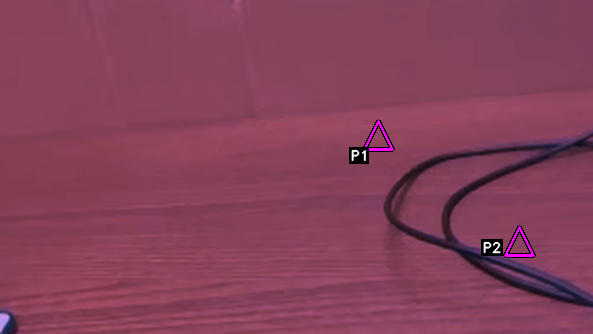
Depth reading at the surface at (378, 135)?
~57.2 cm
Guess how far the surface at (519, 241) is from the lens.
~41.8 cm
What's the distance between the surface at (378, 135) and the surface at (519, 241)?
~18.0 cm
